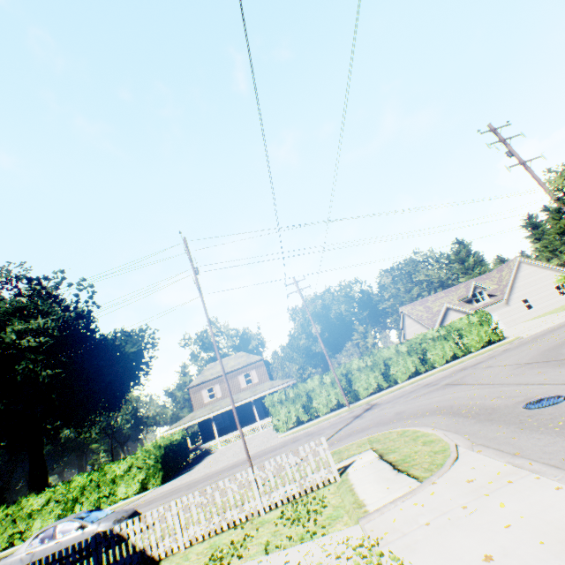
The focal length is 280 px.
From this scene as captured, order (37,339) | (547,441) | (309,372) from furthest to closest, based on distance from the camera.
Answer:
(309,372) > (37,339) > (547,441)

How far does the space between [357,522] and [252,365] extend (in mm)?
32498

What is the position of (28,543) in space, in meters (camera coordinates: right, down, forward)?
(-10.01, 10.29, 11.14)

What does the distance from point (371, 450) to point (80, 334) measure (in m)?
49.9

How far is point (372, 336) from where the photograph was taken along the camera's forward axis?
4788 centimetres

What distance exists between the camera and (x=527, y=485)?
16.4 ft

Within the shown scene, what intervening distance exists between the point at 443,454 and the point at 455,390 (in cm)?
820

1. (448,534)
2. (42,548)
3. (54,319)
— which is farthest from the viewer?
(54,319)

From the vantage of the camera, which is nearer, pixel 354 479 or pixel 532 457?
pixel 532 457

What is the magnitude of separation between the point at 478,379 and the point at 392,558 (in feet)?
42.9

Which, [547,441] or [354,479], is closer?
[547,441]

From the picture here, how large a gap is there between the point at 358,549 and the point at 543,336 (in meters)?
21.8

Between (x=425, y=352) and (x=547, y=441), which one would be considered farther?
(x=425, y=352)

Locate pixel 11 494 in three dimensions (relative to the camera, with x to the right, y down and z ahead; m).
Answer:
(-75.55, 59.09, 78.62)

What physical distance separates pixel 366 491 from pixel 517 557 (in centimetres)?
396

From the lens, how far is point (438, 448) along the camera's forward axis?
795 cm

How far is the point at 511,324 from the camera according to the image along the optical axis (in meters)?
35.7

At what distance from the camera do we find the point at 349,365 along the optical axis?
2502cm

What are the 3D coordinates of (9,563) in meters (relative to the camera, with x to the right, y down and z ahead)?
(-10.44, 10.74, 10.79)

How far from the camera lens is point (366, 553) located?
16.3ft

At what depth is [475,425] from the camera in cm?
877

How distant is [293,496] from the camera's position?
880cm

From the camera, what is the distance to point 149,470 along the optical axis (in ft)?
73.6
